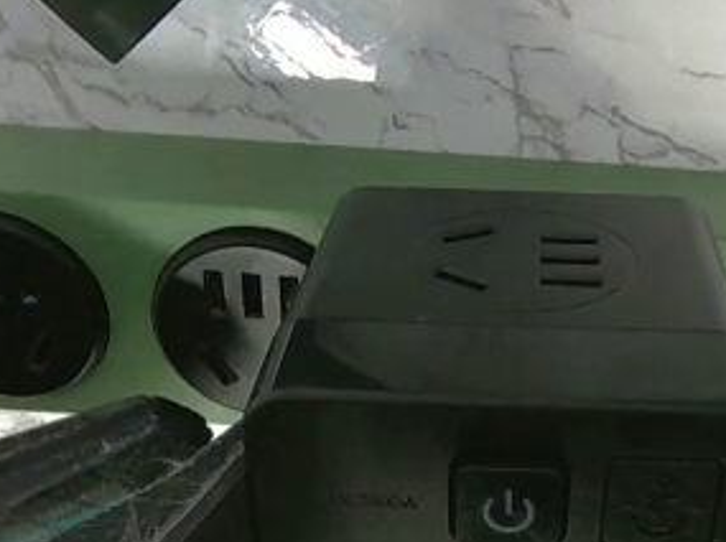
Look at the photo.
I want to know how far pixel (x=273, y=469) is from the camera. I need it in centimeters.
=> 11.3 centimeters
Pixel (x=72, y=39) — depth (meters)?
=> 0.188 meters
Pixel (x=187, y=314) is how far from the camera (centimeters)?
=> 17.6 centimeters
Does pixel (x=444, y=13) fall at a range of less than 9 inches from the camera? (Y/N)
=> Y
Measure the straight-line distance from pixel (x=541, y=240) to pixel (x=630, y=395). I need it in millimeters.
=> 35 millimeters
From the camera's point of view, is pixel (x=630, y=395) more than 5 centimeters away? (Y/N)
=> Y
